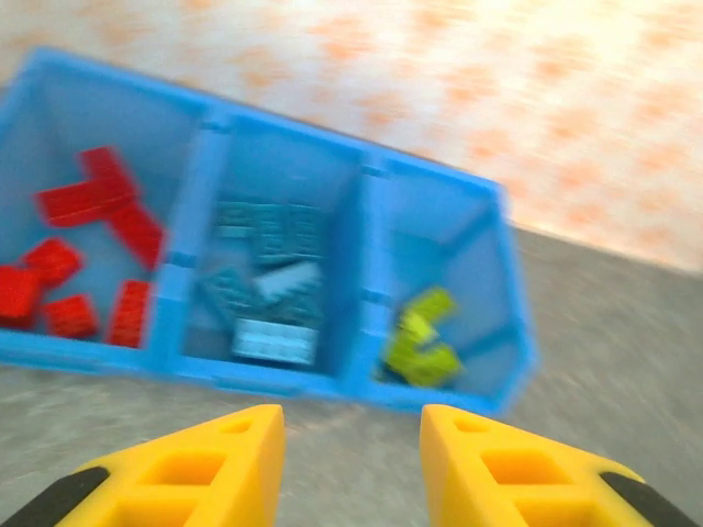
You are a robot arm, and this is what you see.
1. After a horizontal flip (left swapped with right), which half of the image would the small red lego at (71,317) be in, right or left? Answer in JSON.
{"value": "right"}
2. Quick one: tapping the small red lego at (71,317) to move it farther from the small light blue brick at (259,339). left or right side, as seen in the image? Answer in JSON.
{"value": "right"}
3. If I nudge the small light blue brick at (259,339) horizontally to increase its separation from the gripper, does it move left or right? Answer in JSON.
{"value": "left"}
